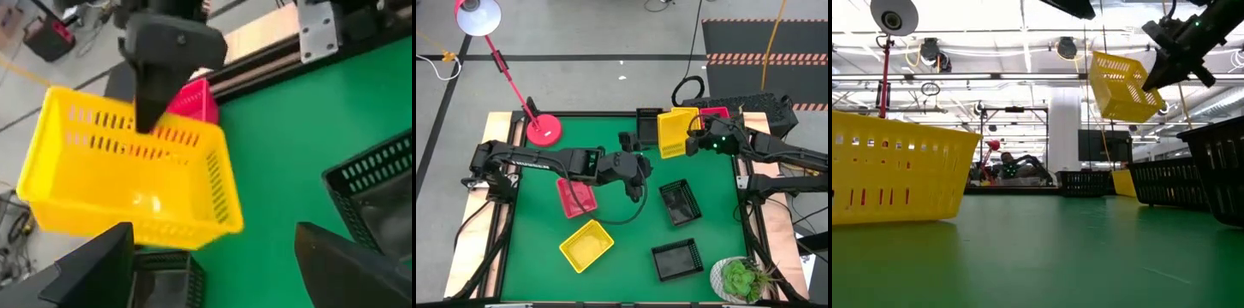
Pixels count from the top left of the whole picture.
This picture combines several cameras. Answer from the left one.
Query: lateral offset of the basket at pixel (132, 191) from the gripper fingers in centimeters?
Result: left: 6.0
